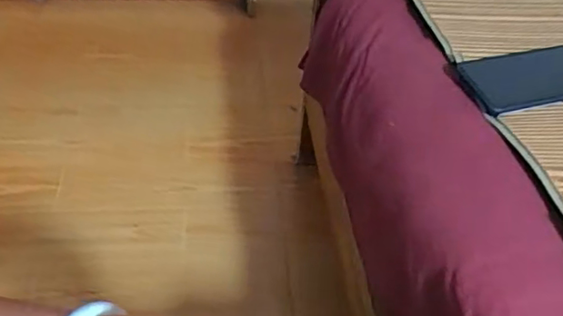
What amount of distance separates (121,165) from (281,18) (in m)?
0.611

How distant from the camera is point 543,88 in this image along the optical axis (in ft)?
1.945

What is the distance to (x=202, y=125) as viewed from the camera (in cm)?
122.2

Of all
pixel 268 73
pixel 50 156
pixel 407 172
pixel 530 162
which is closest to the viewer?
pixel 530 162

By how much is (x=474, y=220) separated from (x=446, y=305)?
0.263 ft

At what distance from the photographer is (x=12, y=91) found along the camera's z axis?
1330mm

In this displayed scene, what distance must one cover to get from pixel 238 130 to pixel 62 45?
23.18 inches

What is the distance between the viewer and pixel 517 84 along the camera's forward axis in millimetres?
590

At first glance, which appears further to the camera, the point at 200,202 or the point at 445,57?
the point at 200,202

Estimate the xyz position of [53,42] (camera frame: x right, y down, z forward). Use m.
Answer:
(-0.597, -0.303, 1.471)

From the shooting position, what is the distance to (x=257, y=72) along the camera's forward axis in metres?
1.343

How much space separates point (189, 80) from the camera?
4.492 ft

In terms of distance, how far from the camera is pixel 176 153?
1168 mm

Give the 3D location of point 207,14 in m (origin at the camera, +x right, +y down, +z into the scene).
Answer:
(-0.209, -0.406, 1.594)

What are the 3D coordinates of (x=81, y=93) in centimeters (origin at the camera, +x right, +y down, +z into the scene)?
(-46.0, -14.9, 129.6)

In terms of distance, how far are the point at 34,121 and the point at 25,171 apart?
0.157m

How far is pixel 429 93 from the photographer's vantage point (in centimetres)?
61.5

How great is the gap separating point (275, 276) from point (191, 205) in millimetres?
215

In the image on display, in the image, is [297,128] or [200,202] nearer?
[200,202]

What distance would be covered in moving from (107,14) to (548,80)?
126.6cm

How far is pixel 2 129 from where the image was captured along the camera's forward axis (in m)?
1.204

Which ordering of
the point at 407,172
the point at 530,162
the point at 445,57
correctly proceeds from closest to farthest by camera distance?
the point at 530,162 → the point at 407,172 → the point at 445,57

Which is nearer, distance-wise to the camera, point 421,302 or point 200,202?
point 421,302
